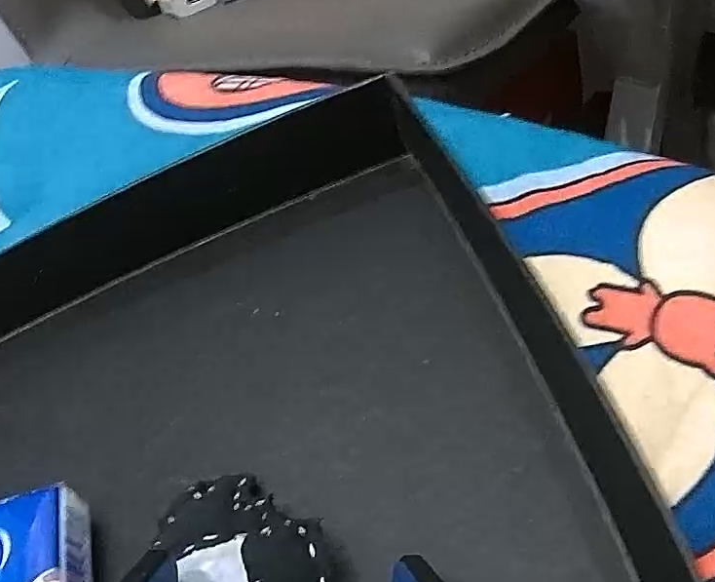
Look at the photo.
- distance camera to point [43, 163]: 0.35 m
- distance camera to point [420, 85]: 0.35 m
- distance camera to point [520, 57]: 0.38 m
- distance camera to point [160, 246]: 0.25 m
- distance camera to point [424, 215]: 0.23 m
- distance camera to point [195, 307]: 0.23 m
